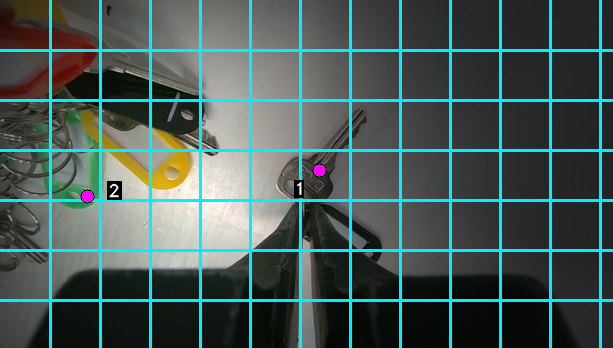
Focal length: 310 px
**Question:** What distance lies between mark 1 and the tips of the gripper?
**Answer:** 0.8 in

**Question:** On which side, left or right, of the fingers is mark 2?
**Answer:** Left

